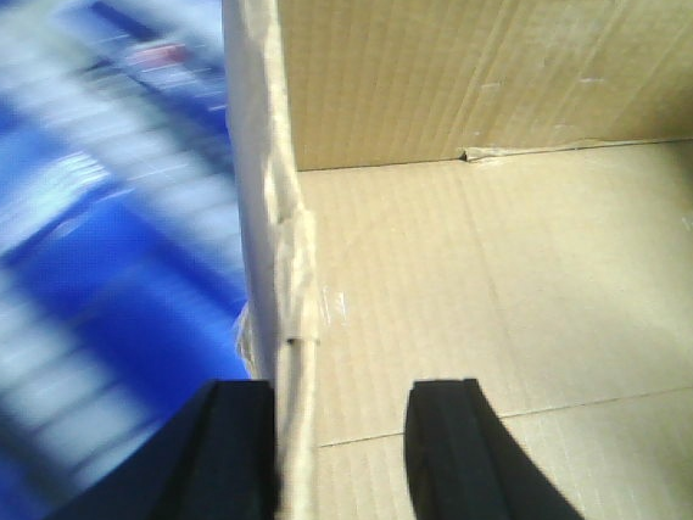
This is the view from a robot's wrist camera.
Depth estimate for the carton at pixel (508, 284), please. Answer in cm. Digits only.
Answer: 32.3
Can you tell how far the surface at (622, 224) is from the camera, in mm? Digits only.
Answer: 348
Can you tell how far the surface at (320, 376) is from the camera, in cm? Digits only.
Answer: 28.9
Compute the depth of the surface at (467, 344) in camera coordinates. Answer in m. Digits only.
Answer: 0.304
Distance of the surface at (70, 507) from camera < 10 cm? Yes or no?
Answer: yes
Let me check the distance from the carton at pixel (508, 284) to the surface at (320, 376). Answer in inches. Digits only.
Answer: 4.4
